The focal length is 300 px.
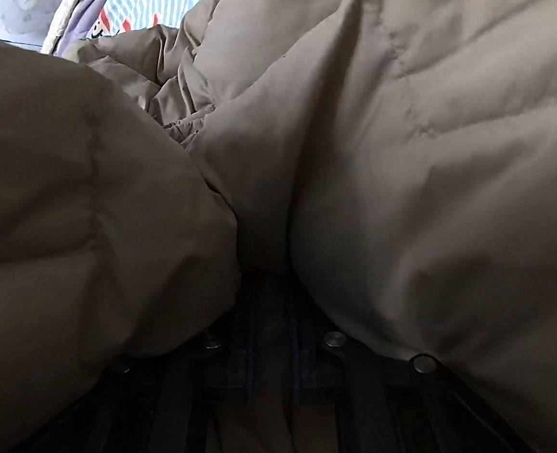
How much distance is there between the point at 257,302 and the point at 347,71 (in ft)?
0.252

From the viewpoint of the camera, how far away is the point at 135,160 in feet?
0.222

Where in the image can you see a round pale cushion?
[27, 3]

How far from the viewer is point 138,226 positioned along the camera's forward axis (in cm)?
6.7

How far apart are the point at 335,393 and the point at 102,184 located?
0.076 m

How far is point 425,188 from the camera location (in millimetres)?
62

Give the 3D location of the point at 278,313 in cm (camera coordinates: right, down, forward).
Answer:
(0.0, 2.9, 9.6)

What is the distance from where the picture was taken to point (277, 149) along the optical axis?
8.4 centimetres

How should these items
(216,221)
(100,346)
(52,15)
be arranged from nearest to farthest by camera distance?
1. (100,346)
2. (216,221)
3. (52,15)

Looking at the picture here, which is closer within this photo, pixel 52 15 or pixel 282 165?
pixel 282 165

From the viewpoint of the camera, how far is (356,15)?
68 millimetres

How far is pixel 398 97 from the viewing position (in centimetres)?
6.6

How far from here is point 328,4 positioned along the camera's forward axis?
85 millimetres

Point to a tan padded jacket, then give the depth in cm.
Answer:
(470,150), 5.5 cm

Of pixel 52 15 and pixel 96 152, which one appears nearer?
pixel 96 152

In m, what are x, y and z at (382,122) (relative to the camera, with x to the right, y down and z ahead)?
(0.027, -0.026, 0.070)

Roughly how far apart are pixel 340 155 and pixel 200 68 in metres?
0.096

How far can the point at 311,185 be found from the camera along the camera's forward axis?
86 millimetres

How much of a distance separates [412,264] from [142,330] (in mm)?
69
